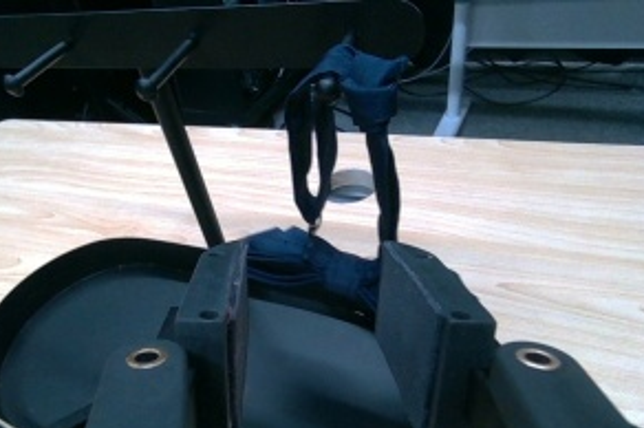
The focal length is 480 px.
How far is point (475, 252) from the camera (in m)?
0.327
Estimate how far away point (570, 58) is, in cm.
160.7
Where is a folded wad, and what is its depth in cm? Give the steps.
Location: (305, 265)
Edges: (307, 287), (320, 238)
Size in pixels = sqrt((320 - 307)^2 + (287 - 238)^2) = 51 px
Physical size ≈ 2.3 cm
Depth = focal length * physical size / size in pixels = 480 * 2.3 / 51 = 21.6 cm
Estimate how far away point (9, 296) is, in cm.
34.4
